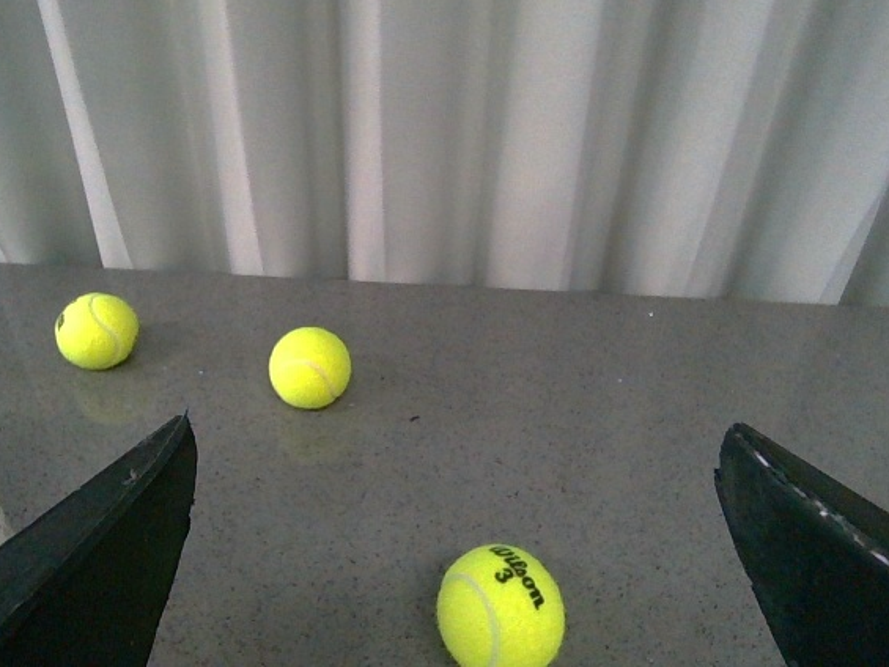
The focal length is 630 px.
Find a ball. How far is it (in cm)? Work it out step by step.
Pixel: (501, 615)
Edge pixels: (438, 605), (562, 605)
Apparent size = 562 - 438 = 124 px
Physical size: about 6.6 cm
Distance = focal length * physical size / apparent size = 630 * 6.6 / 124 = 33.5 cm
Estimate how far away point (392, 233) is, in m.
0.698
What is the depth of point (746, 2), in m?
0.562
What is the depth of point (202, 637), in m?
0.358
